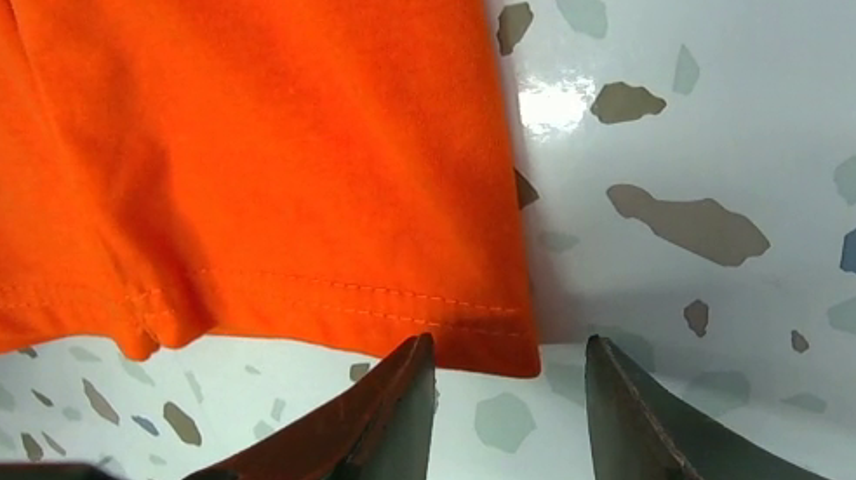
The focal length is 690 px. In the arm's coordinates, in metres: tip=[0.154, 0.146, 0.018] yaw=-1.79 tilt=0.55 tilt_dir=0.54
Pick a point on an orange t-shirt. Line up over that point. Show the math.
Orange t-shirt: pixel (225, 108)
Going straight down, the gripper lands at: (513, 347)
Gap right in the image ≈ -0.068 m
Gap up in the image ≈ 0.047 m
Image right, in the arm's axes = (cos(yaw), sin(yaw)) = (cos(-1.79), sin(-1.79)) = (-0.217, -0.976)
Image up, in the arm's axes = (-sin(yaw), cos(yaw)) = (0.976, -0.217)
Move = gap right * image right + gap up * image up = -0.068 * (-0.217, -0.976) + 0.047 * (0.976, -0.217) = (0.061, 0.056) m
Target = tip + move = (0.154, 0.146) + (0.061, 0.056) = (0.215, 0.202) m
Distance to move = sqrt(0.061^2 + 0.056^2) = 0.083 m
Already lined up (within 0.02 m)? 0.083 >= 0.02, so no
